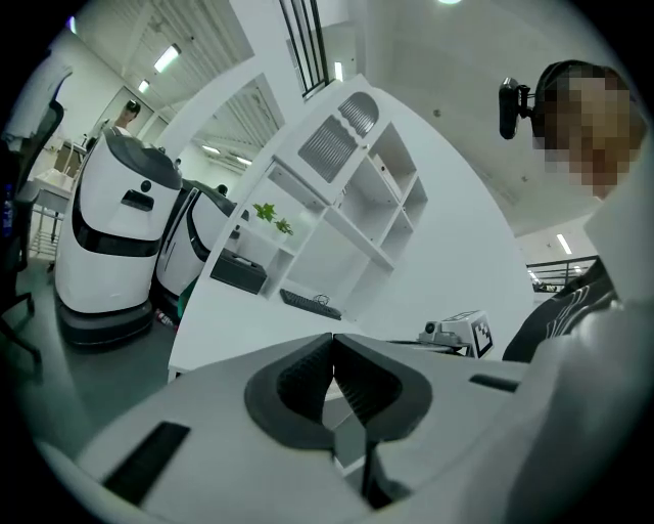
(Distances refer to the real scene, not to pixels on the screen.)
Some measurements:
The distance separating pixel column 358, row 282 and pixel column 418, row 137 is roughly 159.8 cm.
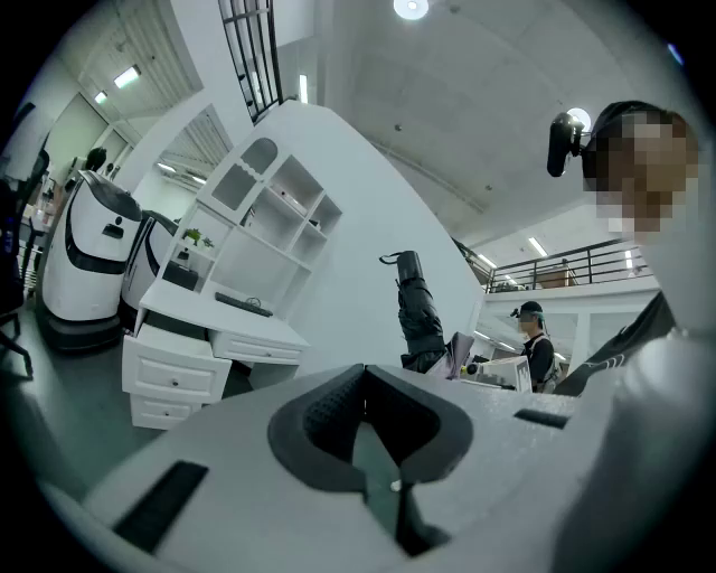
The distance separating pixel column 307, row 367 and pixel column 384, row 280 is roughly 105.5 cm.
